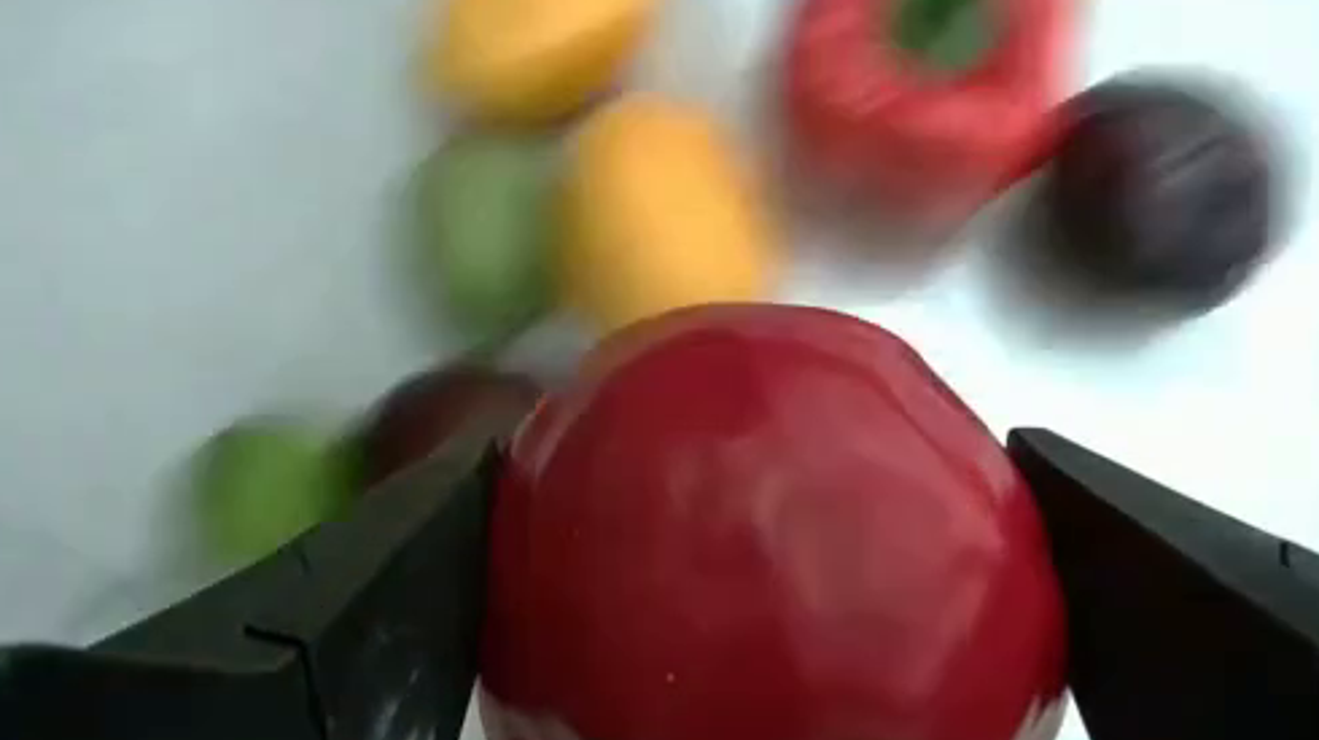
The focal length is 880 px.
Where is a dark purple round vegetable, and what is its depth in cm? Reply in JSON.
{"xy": [1164, 211], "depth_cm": 20.4}
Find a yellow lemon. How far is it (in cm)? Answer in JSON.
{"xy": [547, 4], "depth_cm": 22.9}
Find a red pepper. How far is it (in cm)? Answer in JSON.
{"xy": [930, 33], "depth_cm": 19.3}
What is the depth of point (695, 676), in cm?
7.0
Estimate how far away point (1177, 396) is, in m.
0.24
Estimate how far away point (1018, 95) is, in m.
0.20
